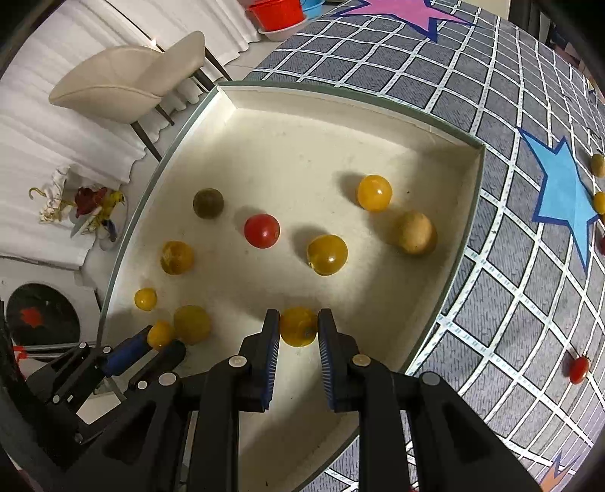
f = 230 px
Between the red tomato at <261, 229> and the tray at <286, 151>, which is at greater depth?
tray
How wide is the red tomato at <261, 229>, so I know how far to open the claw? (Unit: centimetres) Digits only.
2.1
